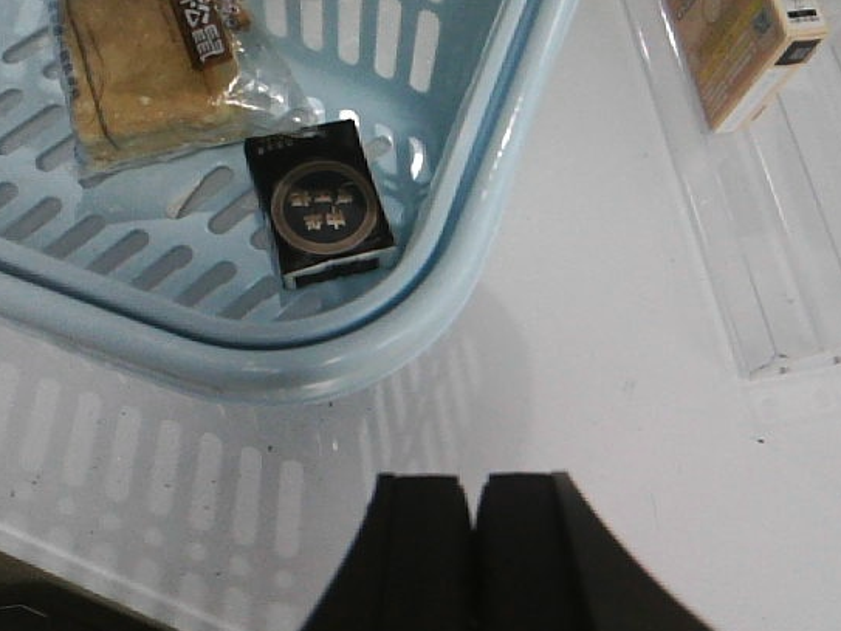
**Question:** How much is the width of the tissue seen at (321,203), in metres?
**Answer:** 0.054

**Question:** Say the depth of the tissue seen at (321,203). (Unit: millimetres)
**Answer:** 362

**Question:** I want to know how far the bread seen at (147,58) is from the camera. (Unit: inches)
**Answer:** 13.8

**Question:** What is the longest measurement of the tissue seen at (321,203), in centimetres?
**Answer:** 7.5

